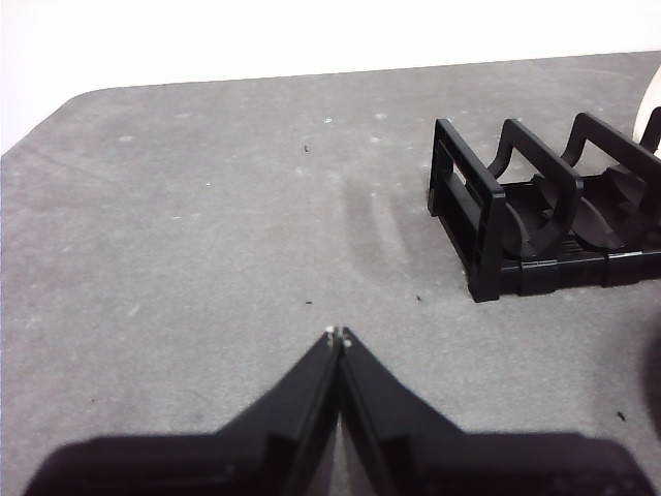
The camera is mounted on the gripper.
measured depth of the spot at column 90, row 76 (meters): 0.717
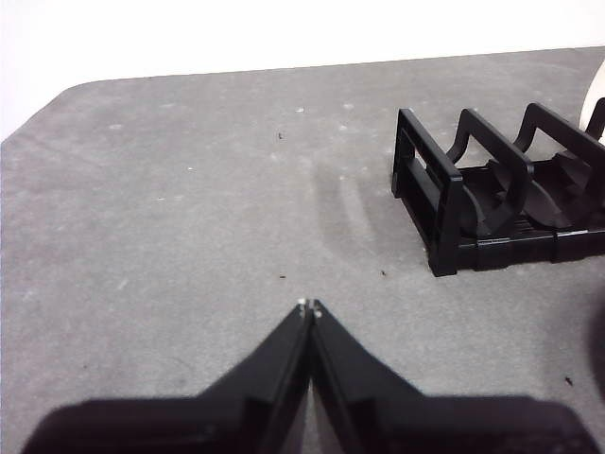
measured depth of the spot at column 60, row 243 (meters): 0.351
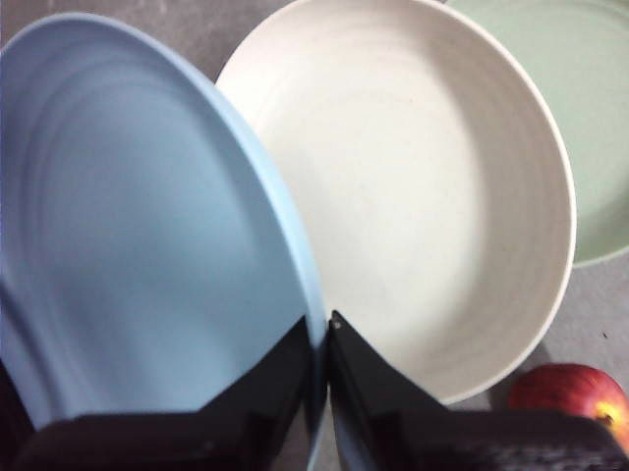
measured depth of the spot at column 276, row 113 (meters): 0.248
